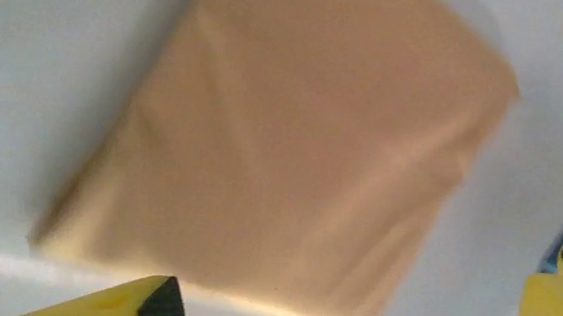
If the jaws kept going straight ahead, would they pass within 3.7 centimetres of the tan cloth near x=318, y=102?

yes

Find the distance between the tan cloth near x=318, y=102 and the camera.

22 centimetres

